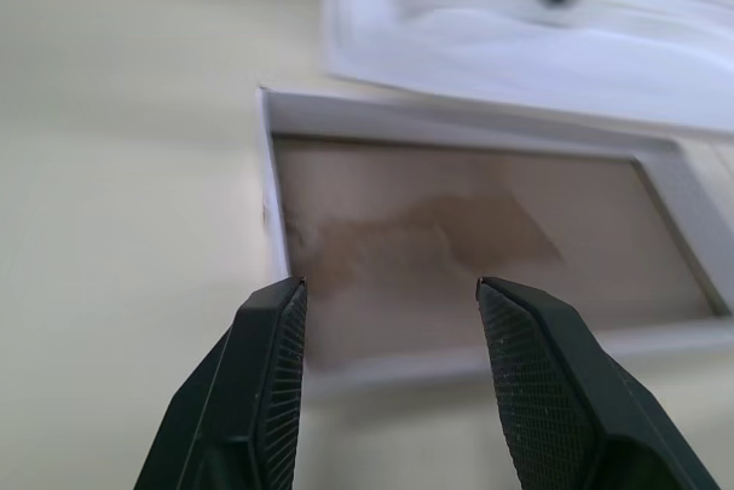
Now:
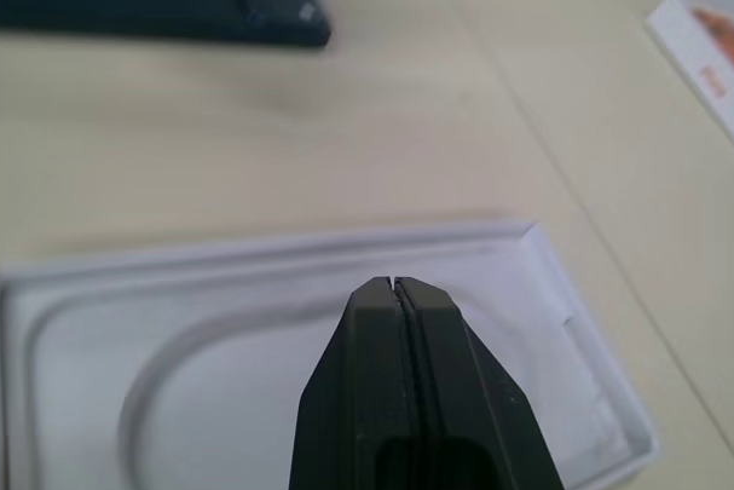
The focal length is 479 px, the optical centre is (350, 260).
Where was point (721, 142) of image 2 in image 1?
out of view
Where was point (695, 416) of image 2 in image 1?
out of view
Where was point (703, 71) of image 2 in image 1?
out of view
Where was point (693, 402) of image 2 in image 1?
out of view
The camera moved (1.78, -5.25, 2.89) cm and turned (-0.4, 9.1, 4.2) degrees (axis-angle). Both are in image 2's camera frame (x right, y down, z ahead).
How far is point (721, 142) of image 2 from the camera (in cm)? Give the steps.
In image 1: out of view, so can't triangulate
Estimated depth ~ 38.8 cm
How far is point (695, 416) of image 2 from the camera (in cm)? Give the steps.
In image 1: out of view, so can't triangulate
Estimated depth ~ 21.3 cm
